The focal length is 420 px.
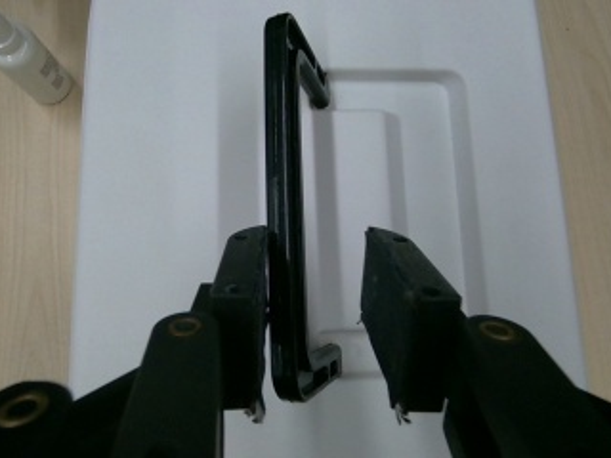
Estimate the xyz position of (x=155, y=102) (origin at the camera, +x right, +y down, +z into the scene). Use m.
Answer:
(-0.055, -0.046, 0.147)

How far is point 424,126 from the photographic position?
6.44 inches

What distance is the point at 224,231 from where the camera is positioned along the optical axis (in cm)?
14.2

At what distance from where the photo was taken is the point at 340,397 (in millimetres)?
138

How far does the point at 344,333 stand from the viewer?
141mm

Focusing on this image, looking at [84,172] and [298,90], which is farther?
[84,172]

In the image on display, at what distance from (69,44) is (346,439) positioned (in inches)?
12.51

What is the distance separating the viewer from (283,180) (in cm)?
9.7

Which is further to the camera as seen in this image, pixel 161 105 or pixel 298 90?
pixel 161 105

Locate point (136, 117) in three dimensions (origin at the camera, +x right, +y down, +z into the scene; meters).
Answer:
(-0.061, -0.040, 0.145)

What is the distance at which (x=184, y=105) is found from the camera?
0.15 metres

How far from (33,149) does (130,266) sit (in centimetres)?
20.6

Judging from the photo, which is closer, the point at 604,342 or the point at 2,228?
the point at 2,228

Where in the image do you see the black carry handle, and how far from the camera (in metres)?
(283, 191), 0.097 metres

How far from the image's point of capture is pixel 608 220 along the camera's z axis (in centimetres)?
31.9

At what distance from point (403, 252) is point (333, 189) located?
0.217ft

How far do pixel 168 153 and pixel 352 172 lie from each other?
2.62 inches

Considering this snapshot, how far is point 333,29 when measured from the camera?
0.16m
